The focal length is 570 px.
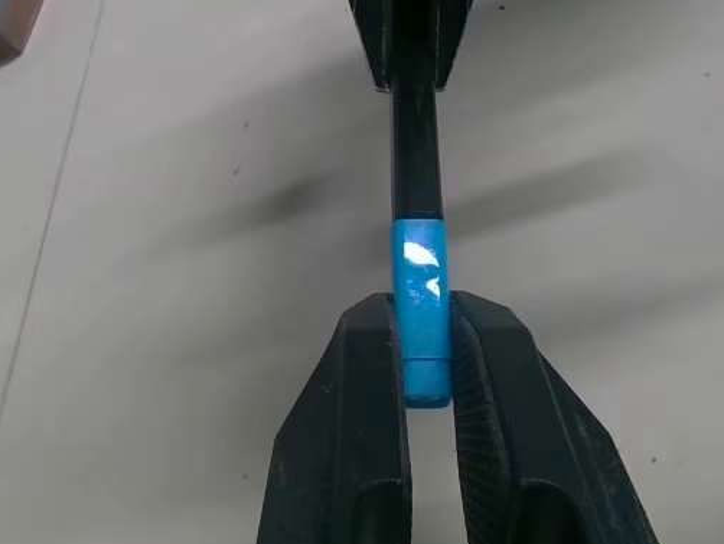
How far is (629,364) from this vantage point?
0.138 metres

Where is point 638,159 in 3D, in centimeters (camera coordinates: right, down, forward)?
(8.2, -3.3, 16.6)

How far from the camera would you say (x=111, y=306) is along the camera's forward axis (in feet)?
0.723

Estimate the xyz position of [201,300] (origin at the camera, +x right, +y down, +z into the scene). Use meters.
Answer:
(-0.057, 0.010, 0.203)

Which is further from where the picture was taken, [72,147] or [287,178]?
[72,147]

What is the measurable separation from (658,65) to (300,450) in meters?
0.176

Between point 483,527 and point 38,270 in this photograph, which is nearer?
point 483,527

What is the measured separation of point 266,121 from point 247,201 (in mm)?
42

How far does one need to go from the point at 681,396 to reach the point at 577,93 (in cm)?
10.4

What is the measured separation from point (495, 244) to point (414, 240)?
0.076 metres

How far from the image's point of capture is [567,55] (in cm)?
19.6

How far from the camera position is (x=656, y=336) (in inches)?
5.49

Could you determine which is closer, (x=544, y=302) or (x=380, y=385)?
(x=380, y=385)

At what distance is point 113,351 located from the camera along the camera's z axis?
20.8 centimetres

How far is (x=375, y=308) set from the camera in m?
0.091

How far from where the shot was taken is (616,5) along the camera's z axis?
0.656ft

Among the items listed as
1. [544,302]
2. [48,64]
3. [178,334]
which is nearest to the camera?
[544,302]

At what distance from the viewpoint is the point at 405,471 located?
0.062 m

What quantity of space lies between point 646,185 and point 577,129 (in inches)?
1.20

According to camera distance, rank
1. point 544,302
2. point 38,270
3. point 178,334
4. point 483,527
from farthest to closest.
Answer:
1. point 38,270
2. point 178,334
3. point 544,302
4. point 483,527

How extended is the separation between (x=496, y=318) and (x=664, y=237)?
9.3 centimetres

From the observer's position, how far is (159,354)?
0.651 ft

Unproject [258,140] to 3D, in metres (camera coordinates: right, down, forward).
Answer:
(-0.043, -0.055, 0.236)
